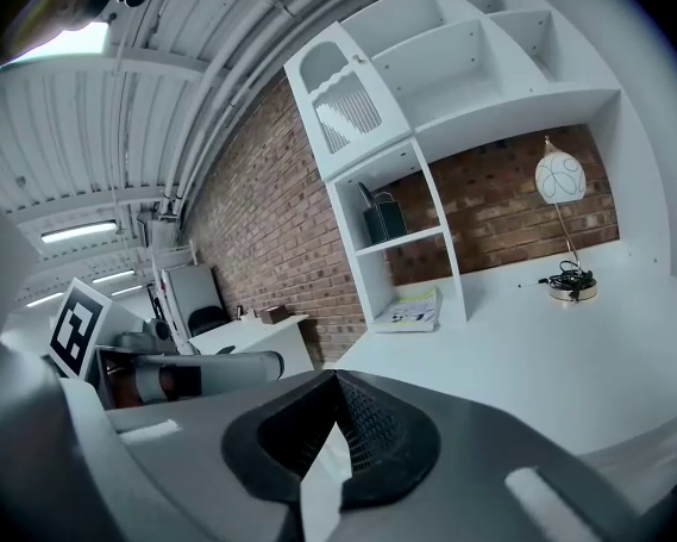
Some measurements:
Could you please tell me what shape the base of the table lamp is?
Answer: The base of the lamp is round.
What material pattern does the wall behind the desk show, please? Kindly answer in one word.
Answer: Brick
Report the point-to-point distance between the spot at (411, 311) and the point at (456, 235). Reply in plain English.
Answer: About 36.8 cm, straight-line.
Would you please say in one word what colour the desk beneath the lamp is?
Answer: White
